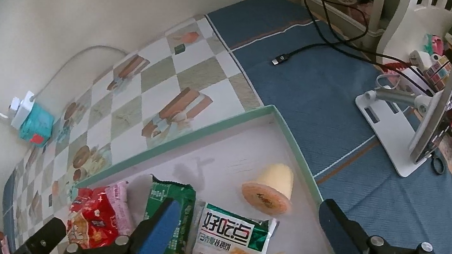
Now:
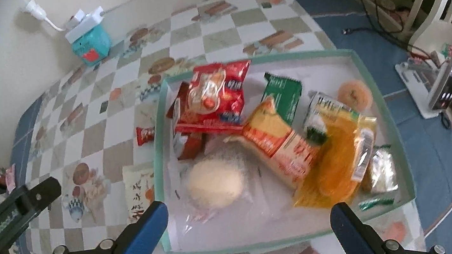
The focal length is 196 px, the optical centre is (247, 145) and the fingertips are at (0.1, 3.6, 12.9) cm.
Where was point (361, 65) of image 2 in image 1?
[286, 128]
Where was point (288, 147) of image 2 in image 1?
out of view
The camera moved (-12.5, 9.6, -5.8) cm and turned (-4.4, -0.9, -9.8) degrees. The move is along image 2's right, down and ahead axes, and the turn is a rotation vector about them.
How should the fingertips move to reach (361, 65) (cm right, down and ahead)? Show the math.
Match in image 1: (286, 128)
Lens distortion: too large to triangulate
Depth: about 23.4 cm
Right of the camera: about 16.7 cm
Down from the camera: about -11.7 cm
Offset = (right, down, depth) - fingertips = (16.7, -11.7, 23.4) - (0.1, 3.6, 12.9) = (16.6, -15.3, 10.5) cm
Is that point where the fingertips would close? no
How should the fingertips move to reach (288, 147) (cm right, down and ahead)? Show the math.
Match in image 1: out of view, so can't triangulate
Depth: about 17.9 cm
Right of the camera = (x - centre x) * depth / focal length = (288 - 247) * 17.9 / 196 = 3.7 cm
Down from the camera = (y - centre y) * depth / focal length = (147 - 145) * 17.9 / 196 = 0.2 cm
Offset = (right, down, depth) - fingertips = (3.7, 0.2, 17.9) - (0.1, 3.6, 12.9) = (3.6, -3.4, 5.0) cm
Is that point where the fingertips would close? no
